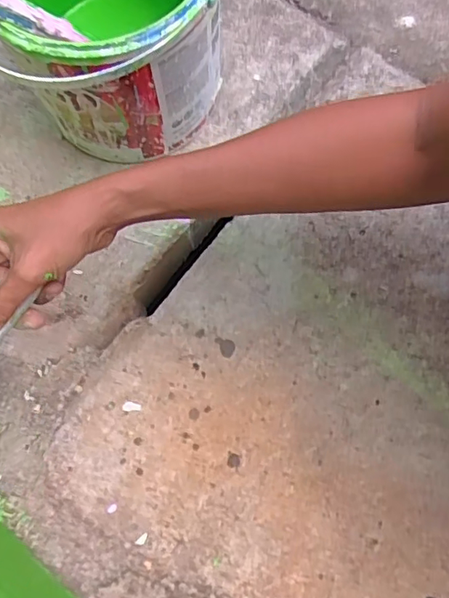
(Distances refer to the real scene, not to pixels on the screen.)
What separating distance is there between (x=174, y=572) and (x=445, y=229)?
361 mm

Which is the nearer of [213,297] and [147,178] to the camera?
[147,178]

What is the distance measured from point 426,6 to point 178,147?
0.323 metres

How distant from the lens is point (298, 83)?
1.710ft

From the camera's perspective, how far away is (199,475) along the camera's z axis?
44.7 centimetres

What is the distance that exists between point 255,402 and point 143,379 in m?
0.096

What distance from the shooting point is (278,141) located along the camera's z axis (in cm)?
32.9

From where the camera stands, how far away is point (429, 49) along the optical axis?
0.545 meters

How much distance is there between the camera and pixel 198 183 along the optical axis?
1.109 ft

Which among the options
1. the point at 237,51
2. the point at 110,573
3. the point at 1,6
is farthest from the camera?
the point at 237,51

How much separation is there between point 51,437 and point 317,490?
0.723 ft

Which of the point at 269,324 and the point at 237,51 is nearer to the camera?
the point at 269,324

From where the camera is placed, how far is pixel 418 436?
45.1 centimetres

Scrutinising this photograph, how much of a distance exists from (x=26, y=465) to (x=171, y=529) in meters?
0.128

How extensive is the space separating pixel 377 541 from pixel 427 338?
0.164m

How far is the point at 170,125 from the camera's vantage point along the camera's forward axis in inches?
17.77

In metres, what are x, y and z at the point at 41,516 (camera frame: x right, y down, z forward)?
(-0.143, 0.168, 0.435)

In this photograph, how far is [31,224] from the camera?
33.7 centimetres

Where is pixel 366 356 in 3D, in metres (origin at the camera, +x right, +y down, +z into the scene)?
(0.120, 0.047, 0.462)

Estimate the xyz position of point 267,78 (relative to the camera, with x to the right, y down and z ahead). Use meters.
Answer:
(0.044, -0.222, 0.519)

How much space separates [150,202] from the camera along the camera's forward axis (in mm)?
344

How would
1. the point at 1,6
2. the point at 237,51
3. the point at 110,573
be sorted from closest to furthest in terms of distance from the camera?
the point at 1,6 → the point at 110,573 → the point at 237,51
